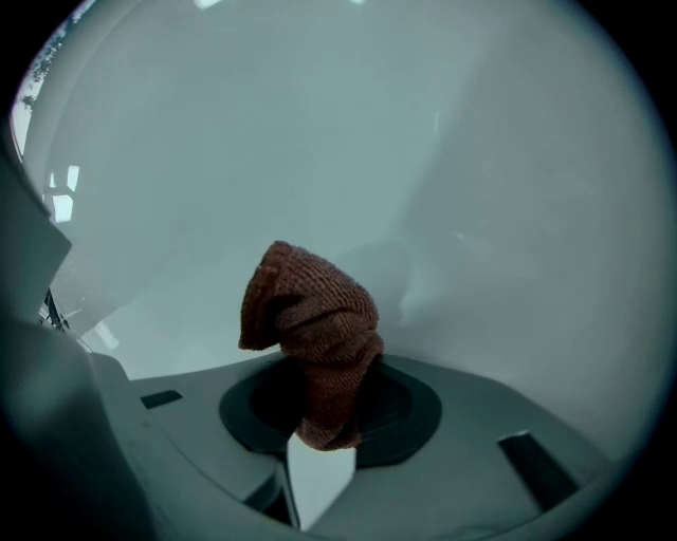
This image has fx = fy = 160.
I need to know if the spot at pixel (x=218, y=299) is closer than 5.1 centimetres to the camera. no
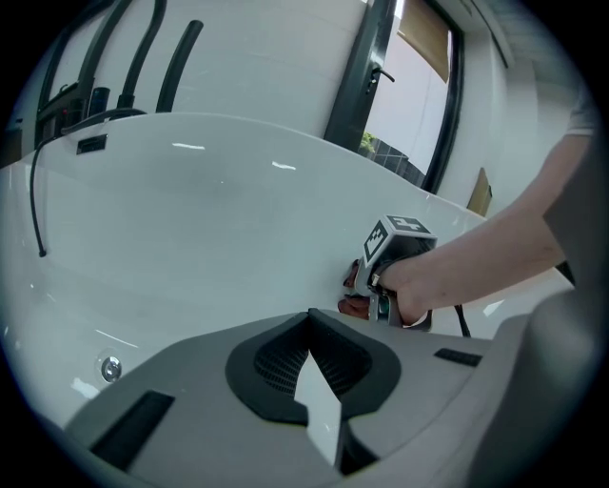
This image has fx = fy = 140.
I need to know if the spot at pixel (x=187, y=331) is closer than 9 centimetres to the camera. no
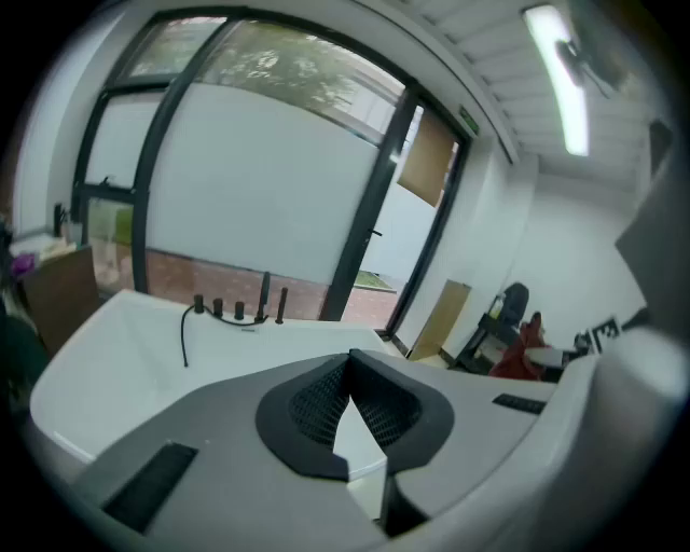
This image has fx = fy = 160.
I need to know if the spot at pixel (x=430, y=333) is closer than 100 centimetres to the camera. no
